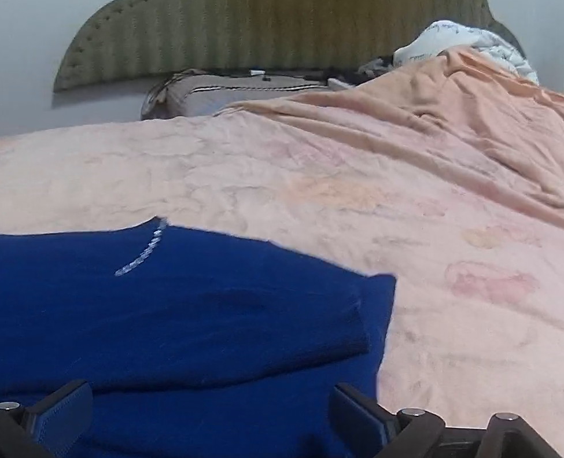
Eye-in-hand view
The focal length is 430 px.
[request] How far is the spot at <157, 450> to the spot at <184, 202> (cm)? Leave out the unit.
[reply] 27.7
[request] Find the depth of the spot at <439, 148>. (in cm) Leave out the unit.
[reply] 52.4
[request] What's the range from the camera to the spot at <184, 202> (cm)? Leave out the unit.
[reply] 41.2
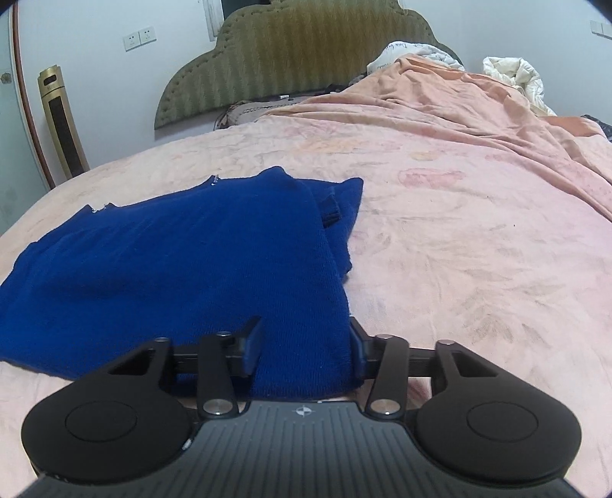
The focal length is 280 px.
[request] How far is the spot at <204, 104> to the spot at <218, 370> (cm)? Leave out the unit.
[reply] 152.5
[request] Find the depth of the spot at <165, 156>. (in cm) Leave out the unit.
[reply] 55.6
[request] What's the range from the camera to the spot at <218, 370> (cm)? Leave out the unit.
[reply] 7.4
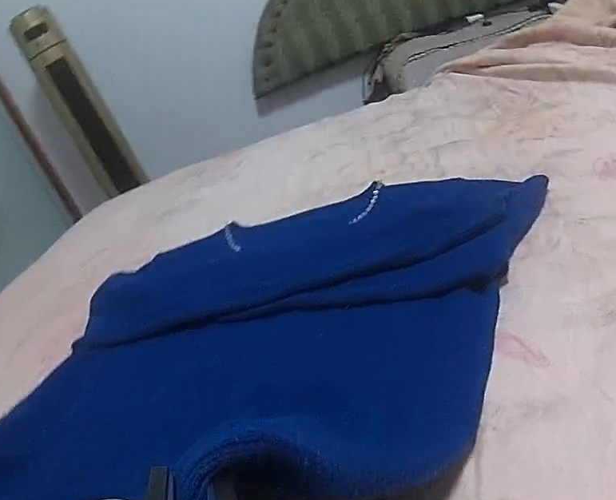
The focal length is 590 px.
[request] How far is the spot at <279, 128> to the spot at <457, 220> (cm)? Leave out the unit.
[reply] 142.5
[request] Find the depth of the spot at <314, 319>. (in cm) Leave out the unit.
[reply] 45.2
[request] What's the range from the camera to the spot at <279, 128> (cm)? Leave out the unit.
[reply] 184.7
